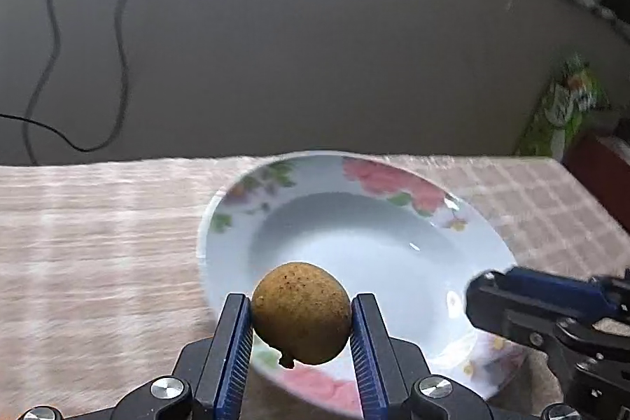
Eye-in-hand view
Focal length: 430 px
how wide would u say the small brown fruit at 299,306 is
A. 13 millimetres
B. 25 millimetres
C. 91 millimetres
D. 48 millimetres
B.
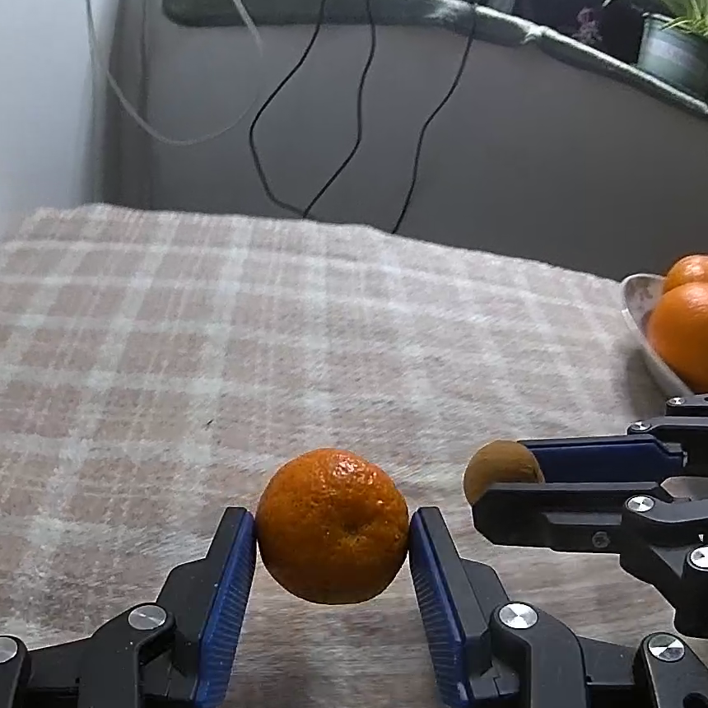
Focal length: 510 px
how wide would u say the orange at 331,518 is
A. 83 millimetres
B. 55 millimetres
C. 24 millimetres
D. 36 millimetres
D.
